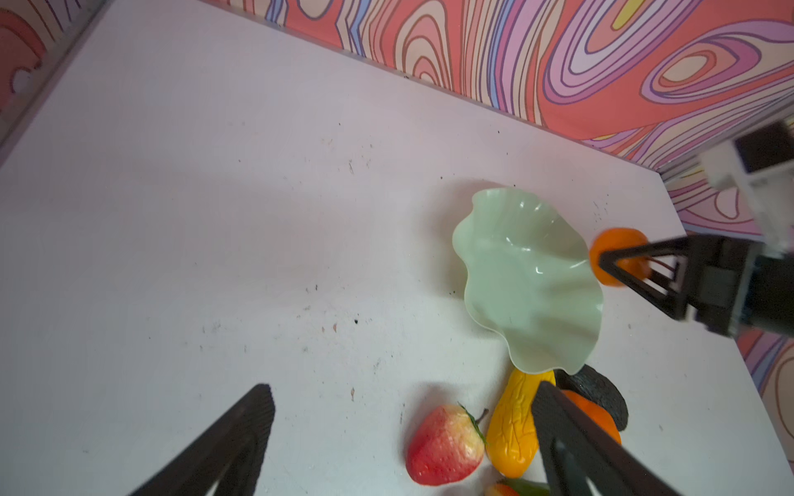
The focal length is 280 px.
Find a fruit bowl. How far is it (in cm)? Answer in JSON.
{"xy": [533, 296], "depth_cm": 40.9}
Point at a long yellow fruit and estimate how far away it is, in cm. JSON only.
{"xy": [511, 438], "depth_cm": 28.4}
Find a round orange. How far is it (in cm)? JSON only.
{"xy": [618, 238], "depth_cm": 28.7}
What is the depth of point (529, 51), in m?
0.500
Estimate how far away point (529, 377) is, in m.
0.324
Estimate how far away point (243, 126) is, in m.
0.345
